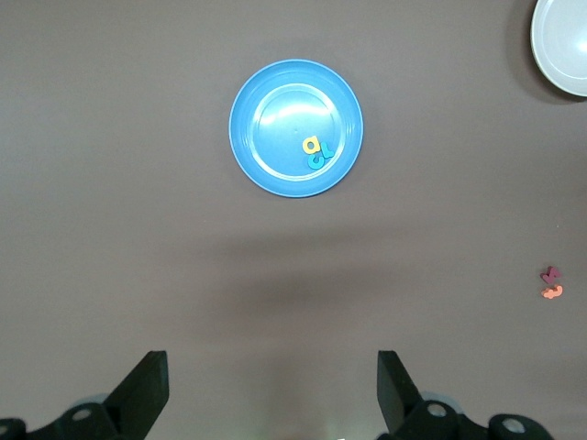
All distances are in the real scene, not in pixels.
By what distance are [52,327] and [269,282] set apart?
0.391m

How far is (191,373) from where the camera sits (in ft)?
2.069

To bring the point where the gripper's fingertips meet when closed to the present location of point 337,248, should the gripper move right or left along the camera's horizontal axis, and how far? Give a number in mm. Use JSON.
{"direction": "right", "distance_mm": 78}

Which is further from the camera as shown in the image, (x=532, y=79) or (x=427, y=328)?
(x=427, y=328)

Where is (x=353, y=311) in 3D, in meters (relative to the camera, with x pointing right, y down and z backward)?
(0.097, 0.148, -0.602)

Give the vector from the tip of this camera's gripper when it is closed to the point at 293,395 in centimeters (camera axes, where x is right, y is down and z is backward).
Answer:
(0.4, 24.6, -47.1)

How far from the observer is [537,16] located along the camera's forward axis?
49.4 cm

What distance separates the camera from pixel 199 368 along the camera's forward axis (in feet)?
2.061

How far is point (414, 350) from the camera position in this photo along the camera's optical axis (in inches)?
24.20

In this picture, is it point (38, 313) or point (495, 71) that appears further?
point (38, 313)

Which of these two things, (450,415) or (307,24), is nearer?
(450,415)

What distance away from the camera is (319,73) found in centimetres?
51.4

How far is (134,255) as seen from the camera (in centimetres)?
58.8

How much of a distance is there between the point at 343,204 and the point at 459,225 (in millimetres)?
190

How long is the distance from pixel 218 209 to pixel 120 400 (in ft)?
1.537

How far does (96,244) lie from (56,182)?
4.54 inches

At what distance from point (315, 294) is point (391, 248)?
0.482 ft

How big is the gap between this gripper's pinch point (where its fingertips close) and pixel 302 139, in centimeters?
42.5

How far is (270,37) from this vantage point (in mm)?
519

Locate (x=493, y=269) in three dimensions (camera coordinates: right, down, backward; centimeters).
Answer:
(32.7, 7.6, -58.4)

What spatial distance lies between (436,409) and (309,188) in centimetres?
45.9

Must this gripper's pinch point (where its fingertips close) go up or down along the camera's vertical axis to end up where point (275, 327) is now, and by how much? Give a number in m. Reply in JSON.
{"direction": "down", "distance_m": 0.116}

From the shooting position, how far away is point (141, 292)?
1.971 ft

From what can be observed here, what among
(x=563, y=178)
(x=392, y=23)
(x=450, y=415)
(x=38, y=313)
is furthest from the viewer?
(x=38, y=313)

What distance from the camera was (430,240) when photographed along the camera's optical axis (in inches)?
22.67

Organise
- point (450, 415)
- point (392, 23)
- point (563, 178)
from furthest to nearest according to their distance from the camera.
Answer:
1. point (563, 178)
2. point (392, 23)
3. point (450, 415)

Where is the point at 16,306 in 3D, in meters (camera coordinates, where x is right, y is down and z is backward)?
(-0.484, 0.143, -0.610)
